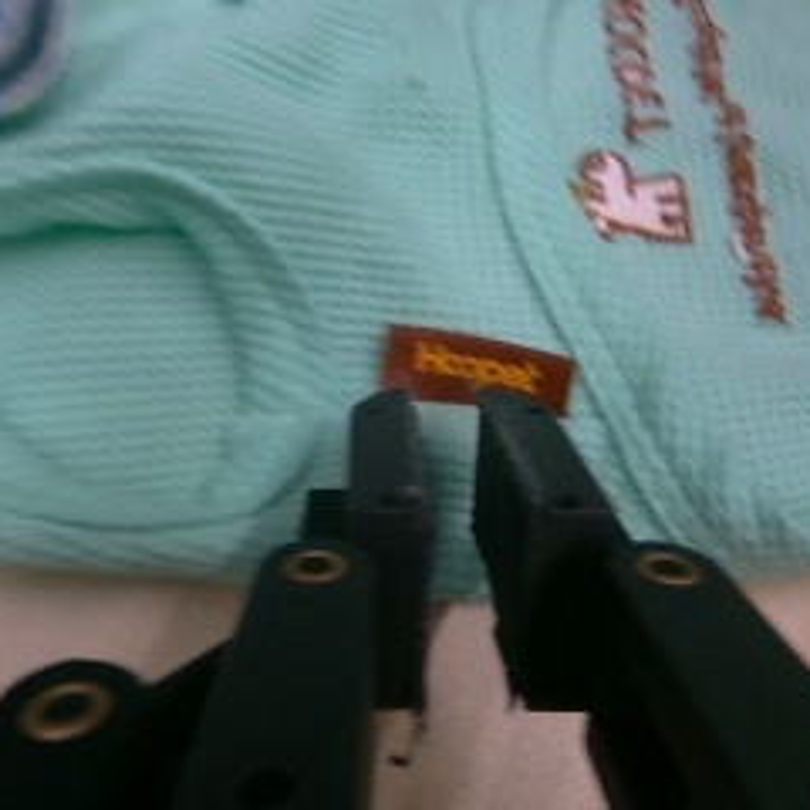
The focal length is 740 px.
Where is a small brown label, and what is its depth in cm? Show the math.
Position in the image: (477, 369)
Edges: (387, 358), (567, 384)
Span in the image = √((567 − 387)² + (384 − 358)²) = 182 px
Actual span ≈ 2.8 cm
Depth = focal length × actual span / span in the image = 740 × 2.8 / 182 = 11.4 cm
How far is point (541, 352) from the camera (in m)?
0.111
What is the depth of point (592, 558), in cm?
7.4
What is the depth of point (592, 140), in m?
0.148
